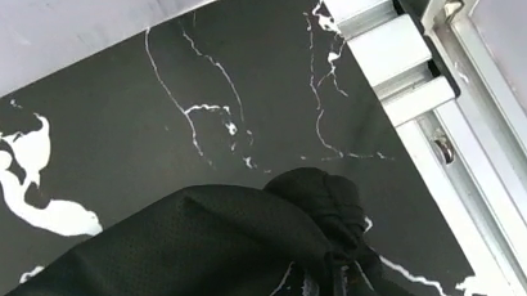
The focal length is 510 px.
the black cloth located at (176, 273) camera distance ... 15.9 cm
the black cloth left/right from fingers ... 4.7 cm to the left
